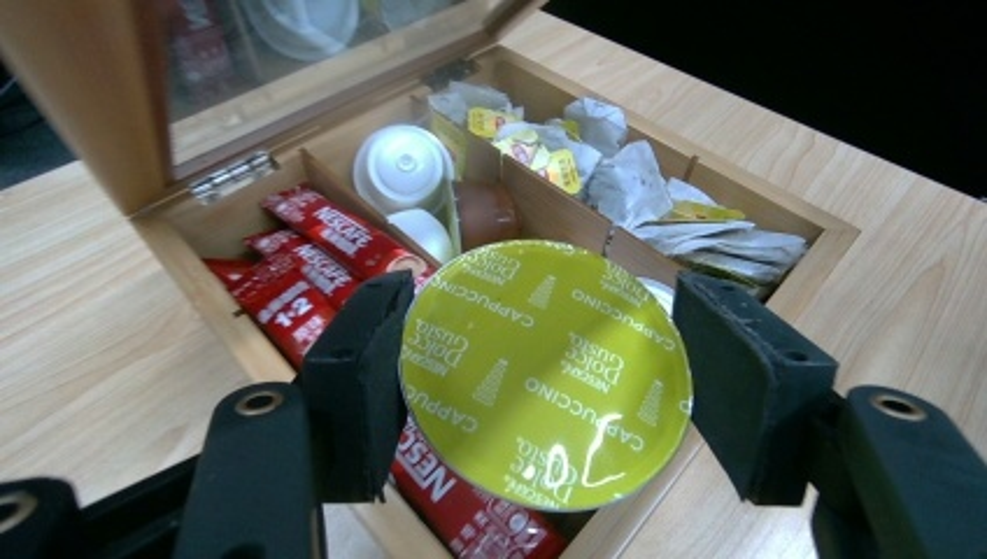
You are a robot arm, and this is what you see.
<question>Would the lime-green foil-topped coffee capsule go between two walls 5.6 cm apart?</question>
<answer>Yep.</answer>
<question>Of the two, the box and the lime-green foil-topped coffee capsule, which is closest to the camera?</question>
<answer>The lime-green foil-topped coffee capsule.</answer>
